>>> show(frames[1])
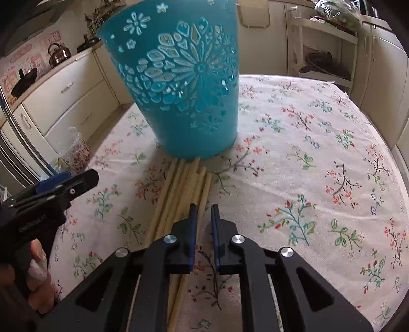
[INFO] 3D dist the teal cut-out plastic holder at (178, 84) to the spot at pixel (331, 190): 16.4 centimetres
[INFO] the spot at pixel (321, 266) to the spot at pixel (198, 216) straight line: 11.4 centimetres
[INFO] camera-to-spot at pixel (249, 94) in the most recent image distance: 24.9 centimetres
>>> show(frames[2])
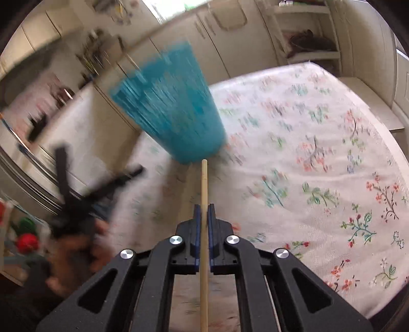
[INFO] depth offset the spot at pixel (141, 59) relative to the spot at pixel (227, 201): 72.0 centimetres
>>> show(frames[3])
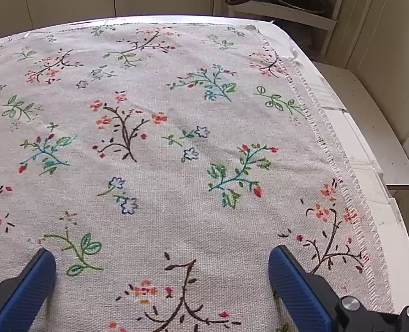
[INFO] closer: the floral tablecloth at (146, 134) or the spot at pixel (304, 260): the spot at pixel (304, 260)
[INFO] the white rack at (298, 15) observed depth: 65.7 centimetres
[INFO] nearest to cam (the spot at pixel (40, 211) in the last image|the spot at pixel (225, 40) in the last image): the spot at pixel (40, 211) in the last image
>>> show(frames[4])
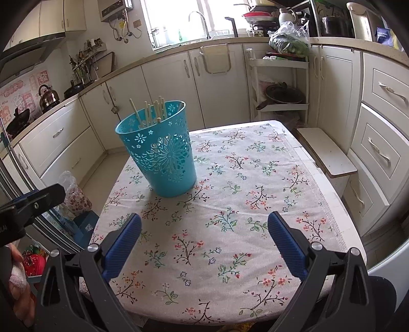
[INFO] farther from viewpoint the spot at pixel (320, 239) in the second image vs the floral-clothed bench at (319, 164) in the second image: the floral-clothed bench at (319, 164) in the second image
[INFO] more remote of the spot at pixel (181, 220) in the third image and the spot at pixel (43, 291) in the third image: the spot at pixel (181, 220) in the third image
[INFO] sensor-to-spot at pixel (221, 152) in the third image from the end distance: 22.9 centimetres
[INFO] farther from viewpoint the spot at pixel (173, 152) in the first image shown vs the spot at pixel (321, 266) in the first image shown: the spot at pixel (173, 152) in the first image shown
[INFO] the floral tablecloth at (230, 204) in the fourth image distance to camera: 27.0 centimetres
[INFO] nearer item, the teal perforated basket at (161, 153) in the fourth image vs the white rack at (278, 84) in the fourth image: the teal perforated basket
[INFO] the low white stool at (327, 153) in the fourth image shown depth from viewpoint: 54.7 centimetres
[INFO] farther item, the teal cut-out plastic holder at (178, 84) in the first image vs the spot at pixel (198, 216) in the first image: the spot at pixel (198, 216) in the first image
